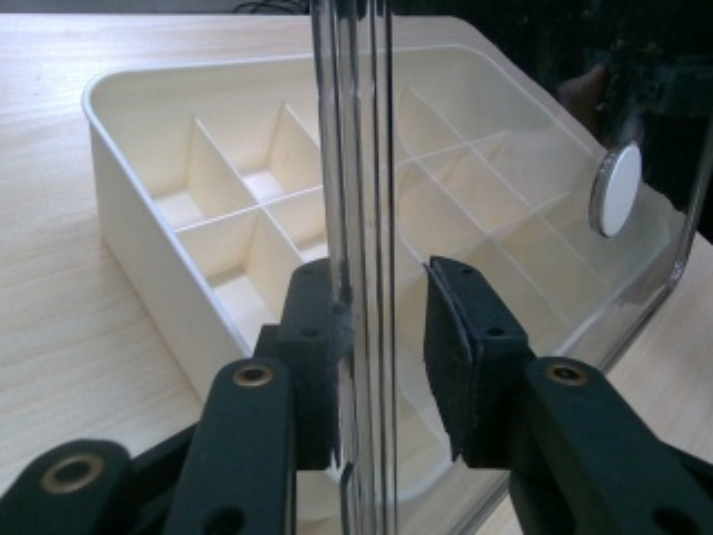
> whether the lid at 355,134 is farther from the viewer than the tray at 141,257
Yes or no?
no
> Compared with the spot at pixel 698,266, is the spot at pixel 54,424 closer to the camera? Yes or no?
yes
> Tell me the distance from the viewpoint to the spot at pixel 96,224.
23.5 cm
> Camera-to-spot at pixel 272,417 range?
6.1 cm
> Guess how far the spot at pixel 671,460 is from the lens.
5.4 cm
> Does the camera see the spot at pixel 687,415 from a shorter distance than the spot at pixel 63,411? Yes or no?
no
